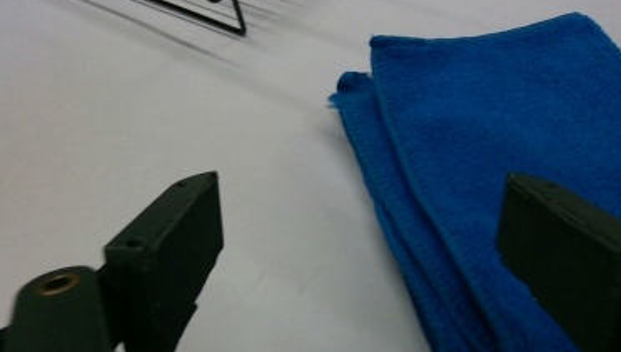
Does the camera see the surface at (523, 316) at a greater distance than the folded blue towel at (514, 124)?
No
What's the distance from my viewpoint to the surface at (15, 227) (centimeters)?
About 18 centimeters
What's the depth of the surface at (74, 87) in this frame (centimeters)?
About 24 centimeters
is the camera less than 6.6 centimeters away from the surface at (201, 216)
No
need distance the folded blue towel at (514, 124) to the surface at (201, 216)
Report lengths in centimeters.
About 16 centimeters
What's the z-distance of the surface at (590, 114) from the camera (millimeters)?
About 180 millimeters
